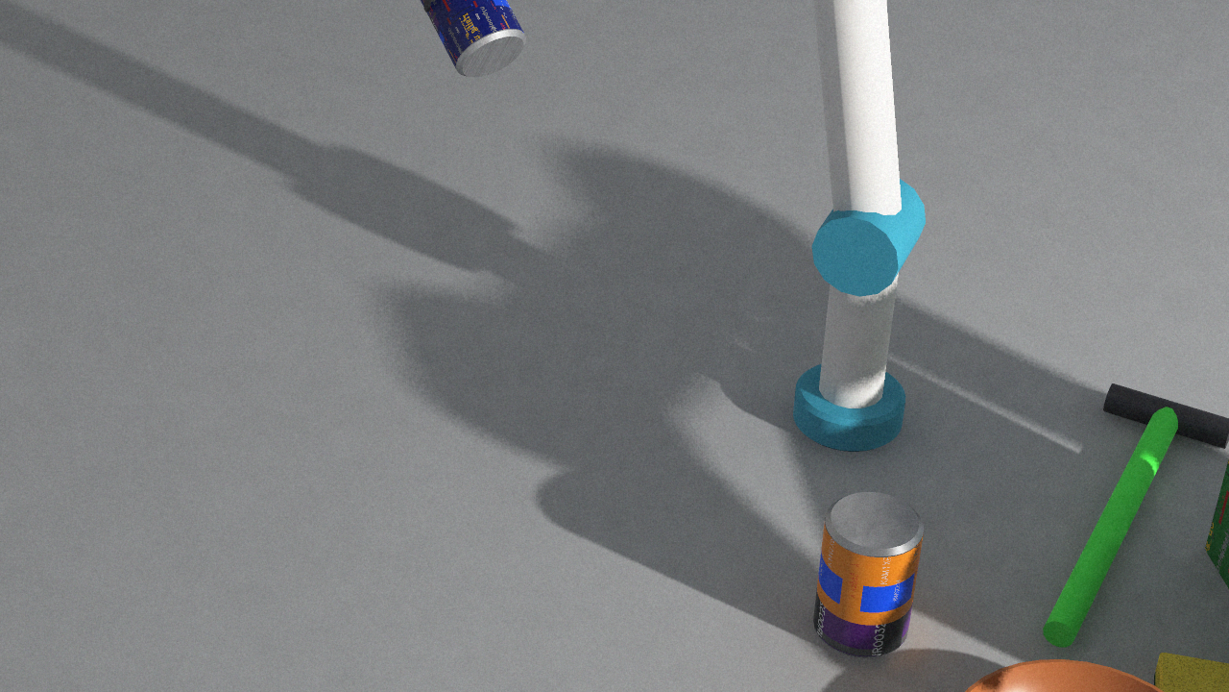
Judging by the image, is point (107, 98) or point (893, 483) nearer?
point (893, 483)

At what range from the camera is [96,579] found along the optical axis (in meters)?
1.509

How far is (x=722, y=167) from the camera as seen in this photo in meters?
2.080

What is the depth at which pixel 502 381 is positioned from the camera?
1.743 meters

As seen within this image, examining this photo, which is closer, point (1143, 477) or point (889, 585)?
point (889, 585)

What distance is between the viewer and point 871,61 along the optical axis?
1.488 metres

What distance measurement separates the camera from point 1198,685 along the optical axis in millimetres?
1406

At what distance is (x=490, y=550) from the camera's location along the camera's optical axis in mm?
1550

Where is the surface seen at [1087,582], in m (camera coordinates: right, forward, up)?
(0.373, 1.498, -0.187)

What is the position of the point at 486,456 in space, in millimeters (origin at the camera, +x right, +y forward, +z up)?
(-112, 1651, -96)

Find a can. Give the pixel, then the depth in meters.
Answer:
(867, 574), 1.405 meters

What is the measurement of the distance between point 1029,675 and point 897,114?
94.9 centimetres

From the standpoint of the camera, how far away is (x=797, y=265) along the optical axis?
1919 millimetres

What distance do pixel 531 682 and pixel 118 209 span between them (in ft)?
2.673

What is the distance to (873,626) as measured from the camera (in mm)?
1434

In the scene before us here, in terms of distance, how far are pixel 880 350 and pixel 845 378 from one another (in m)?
0.040

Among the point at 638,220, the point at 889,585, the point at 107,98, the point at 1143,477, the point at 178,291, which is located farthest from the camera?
the point at 107,98

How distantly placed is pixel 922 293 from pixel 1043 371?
161 mm
